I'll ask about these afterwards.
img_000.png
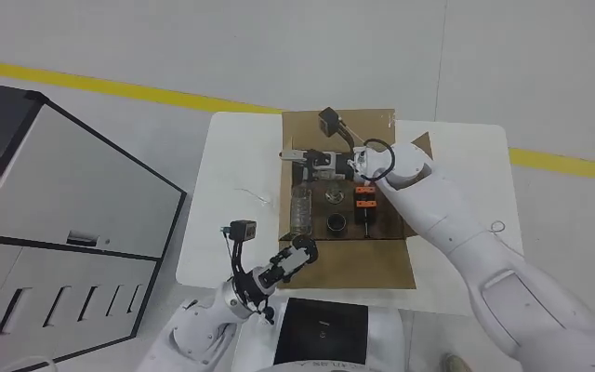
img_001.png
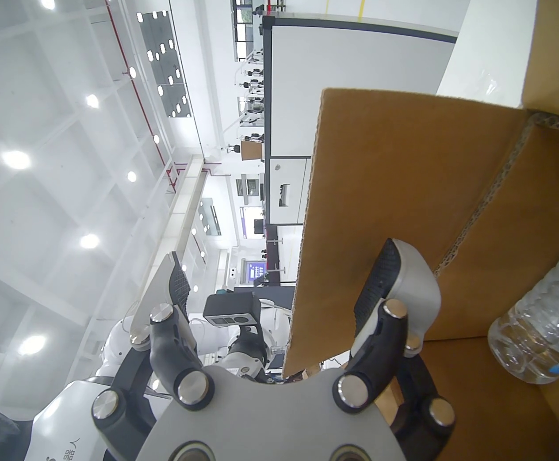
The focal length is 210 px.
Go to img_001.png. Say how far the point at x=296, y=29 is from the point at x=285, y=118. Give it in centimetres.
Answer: 22.1 centimeters
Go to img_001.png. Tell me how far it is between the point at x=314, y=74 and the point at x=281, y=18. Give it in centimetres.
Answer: 15.1 centimeters
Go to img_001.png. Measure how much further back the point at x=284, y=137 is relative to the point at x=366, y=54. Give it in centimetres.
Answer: 16.5 centimeters
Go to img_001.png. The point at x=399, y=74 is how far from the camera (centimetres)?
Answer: 59.1 centimeters
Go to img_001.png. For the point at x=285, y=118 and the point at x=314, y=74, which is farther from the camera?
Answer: the point at x=285, y=118
